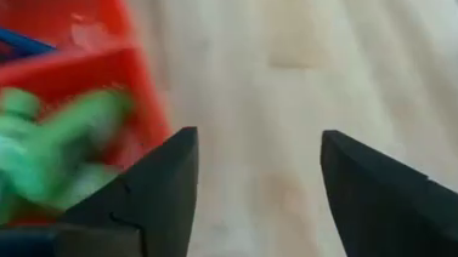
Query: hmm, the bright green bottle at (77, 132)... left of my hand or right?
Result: left
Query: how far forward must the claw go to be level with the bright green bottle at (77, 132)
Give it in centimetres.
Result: 13.5 cm
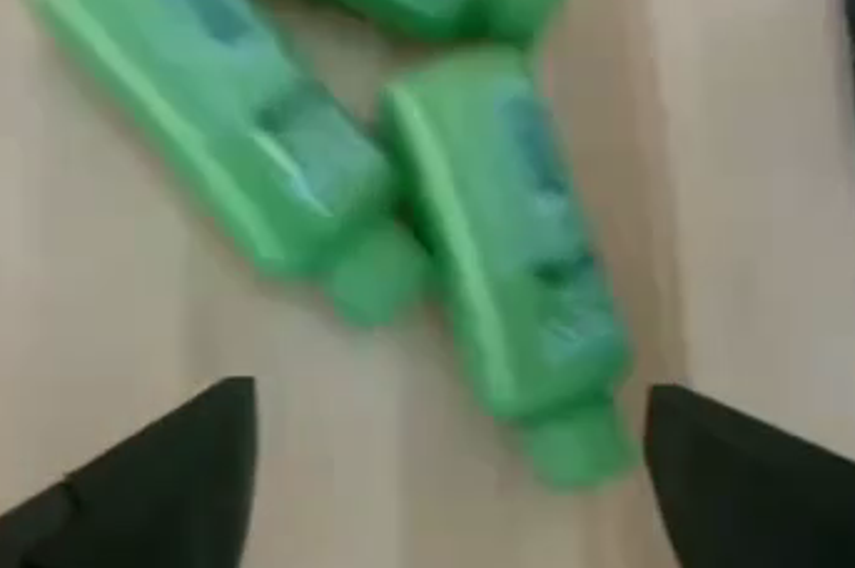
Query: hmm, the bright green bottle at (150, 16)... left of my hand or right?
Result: left
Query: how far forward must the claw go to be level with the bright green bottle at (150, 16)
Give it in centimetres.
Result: 7.2 cm
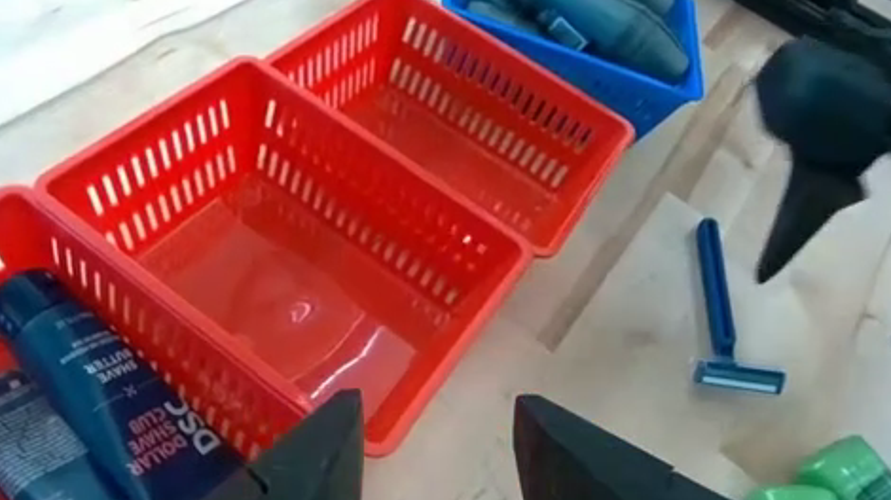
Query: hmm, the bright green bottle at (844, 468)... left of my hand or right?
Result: right
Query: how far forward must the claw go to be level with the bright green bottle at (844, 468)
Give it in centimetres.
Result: 14.4 cm
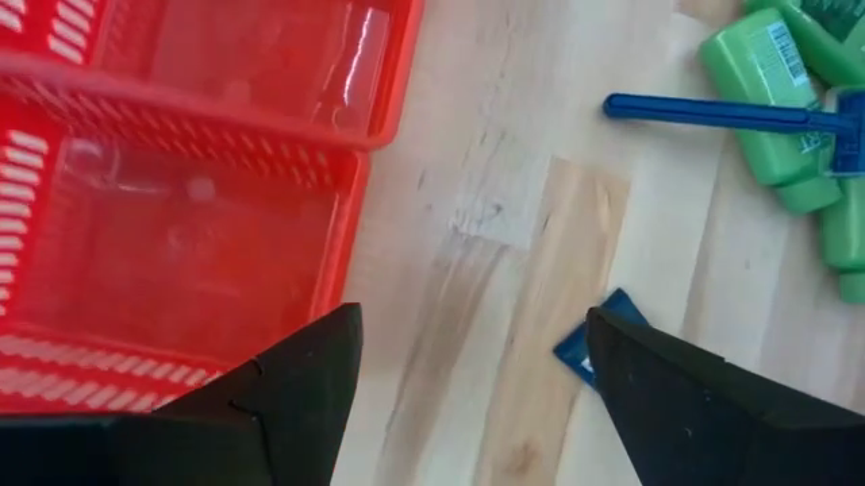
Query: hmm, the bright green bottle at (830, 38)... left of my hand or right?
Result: right
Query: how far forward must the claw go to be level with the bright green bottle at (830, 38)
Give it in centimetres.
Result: 14.3 cm
